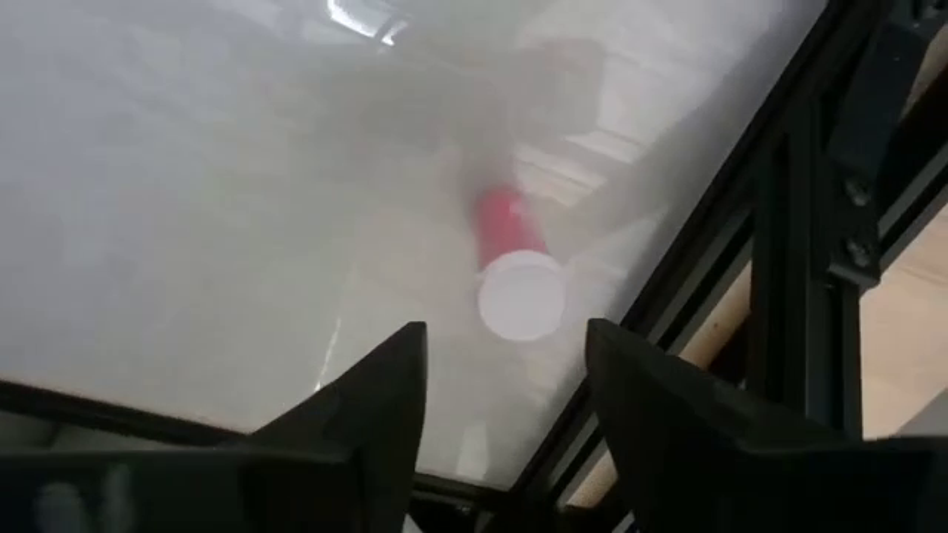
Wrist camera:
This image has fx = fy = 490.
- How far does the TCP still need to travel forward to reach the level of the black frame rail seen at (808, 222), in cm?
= 3.6
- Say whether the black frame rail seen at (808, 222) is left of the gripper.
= No.
